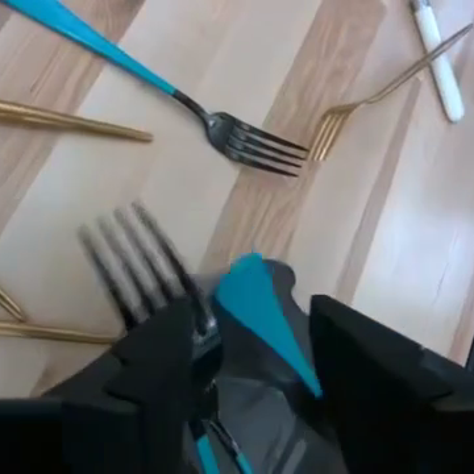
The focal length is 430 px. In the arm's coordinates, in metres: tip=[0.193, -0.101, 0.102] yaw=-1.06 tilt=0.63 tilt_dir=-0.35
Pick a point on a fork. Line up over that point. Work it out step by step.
Fork: pixel (245, 144)
Going straight down, the gripper lands at: (127, 290)
Offset right in the image ≈ 0.065 m
Offset up in the image ≈ 0.078 m
Image right, in the arm's axes = (cos(yaw), sin(yaw)) = (cos(-1.06), sin(-1.06)) = (0.489, -0.872)
Image up, in the arm's axes = (-sin(yaw), cos(yaw)) = (0.872, 0.489)
Move = offset right × image right + offset up × image up = 0.065 × (0.489, -0.872) + 0.078 × (0.872, 0.489) = (0.100, -0.019) m
Target = tip + move = (0.193, -0.101) + (0.100, -0.019) = (0.293, -0.120) m
Distance to move = √(0.100² + (-0.019)²) = 0.102 m
Lined up before the move (within 0.02 m)? 0.102 ≥ 0.02, so no
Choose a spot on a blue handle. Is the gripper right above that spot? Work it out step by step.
Blue handle: pixel (82, 30)
Going straight down, the gripper lands at: (127, 290)
Offset right in the image ≈ -0.022 m
Offset up in the image ≈ 0.121 m
Image right, in the arm's axes = (cos(yaw), sin(yaw)) = (cos(-1.06), sin(-1.06)) = (0.489, -0.872)
Image up, in the arm's axes = (-sin(yaw), cos(yaw)) = (0.872, 0.489)
Move = offset right × image right + offset up × image up = -0.022 × (0.489, -0.872) + 0.121 × (0.872, 0.489) = (0.095, 0.078) m
Target = tip + move = (0.193, -0.101) + (0.095, 0.078) = (0.288, -0.023) m
Distance to move = √(0.095² + 0.078²) = 0.123 m
Lined up (within 0.02 m)? 0.123 ≥ 0.02, so no
